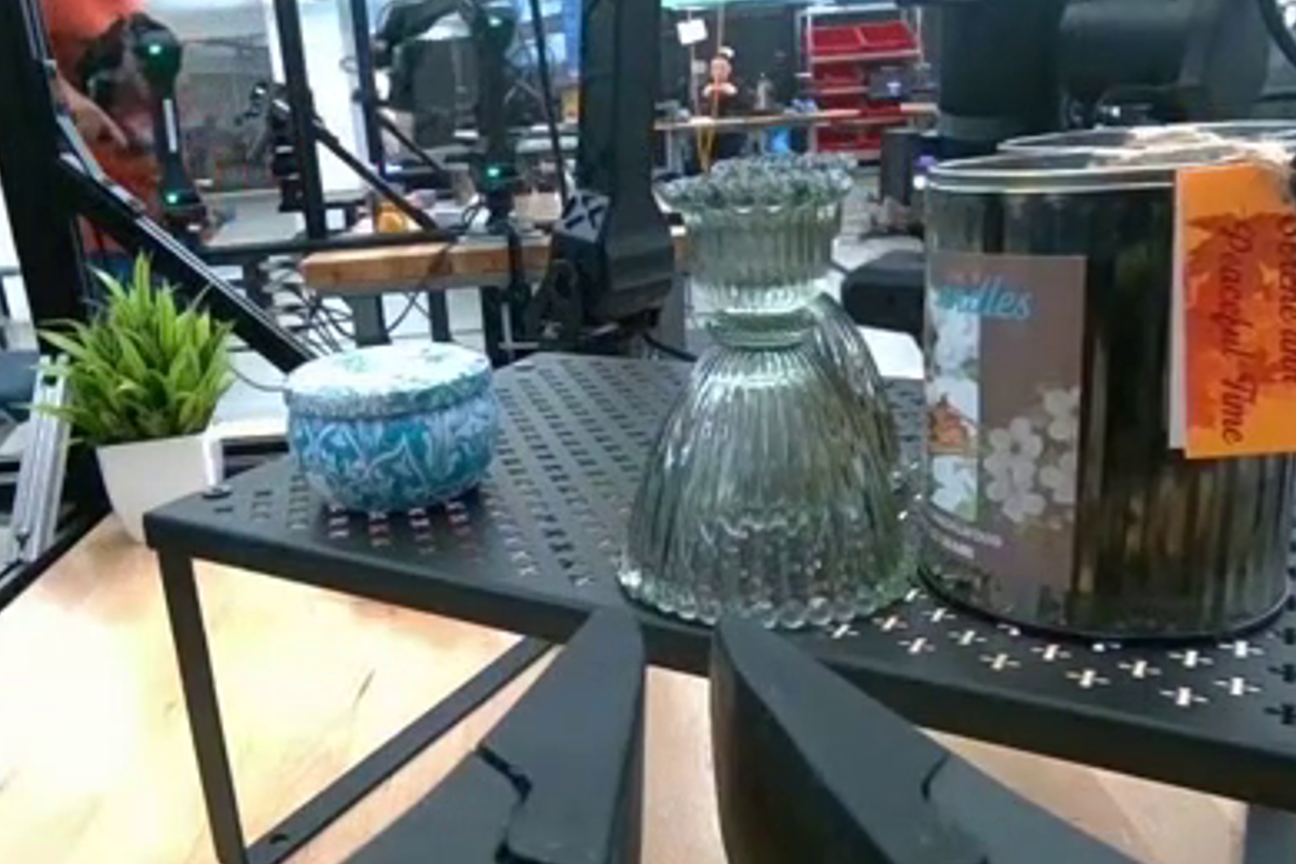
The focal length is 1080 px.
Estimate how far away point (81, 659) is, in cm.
53.9
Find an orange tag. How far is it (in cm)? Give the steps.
Position in the image: (1294, 357)
Edges: (1291, 171), (1291, 450)
Apparent size = 450 - 171 = 279 px
Real size: about 4.7 cm
Depth = focal length * real size / apparent size = 1080 * 4.7 / 279 = 18.2 cm
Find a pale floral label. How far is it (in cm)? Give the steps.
Position in the image: (1005, 300)
Edges: (997, 574), (1006, 256)
Apparent size = sqrt((1006 - 997)^2 + (574 - 256)^2) = 318 px
Real size: about 6.4 cm
Depth = focal length * real size / apparent size = 1080 * 6.4 / 318 = 21.7 cm
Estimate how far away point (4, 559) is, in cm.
68.1
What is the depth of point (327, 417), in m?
0.297
